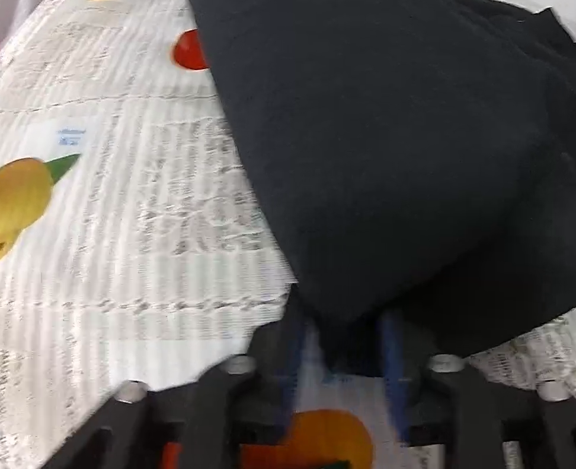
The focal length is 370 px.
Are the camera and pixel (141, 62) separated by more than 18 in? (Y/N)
N.
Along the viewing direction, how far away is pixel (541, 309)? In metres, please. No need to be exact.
0.12 m.
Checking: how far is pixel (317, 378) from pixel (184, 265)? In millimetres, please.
64 mm.
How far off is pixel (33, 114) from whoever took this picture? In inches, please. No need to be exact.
7 in.
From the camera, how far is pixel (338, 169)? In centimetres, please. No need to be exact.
10 cm.
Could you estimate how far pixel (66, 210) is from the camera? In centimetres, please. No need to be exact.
14 cm.
